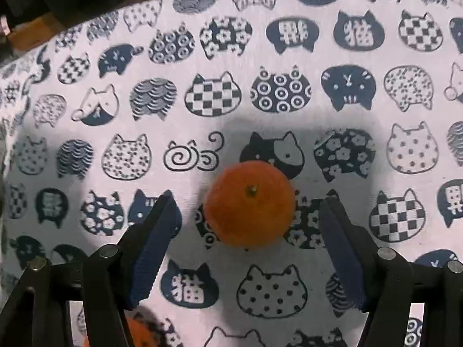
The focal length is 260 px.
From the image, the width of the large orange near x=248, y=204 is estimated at 45 millimeters.
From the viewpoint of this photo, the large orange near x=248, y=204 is 114 millimeters away.
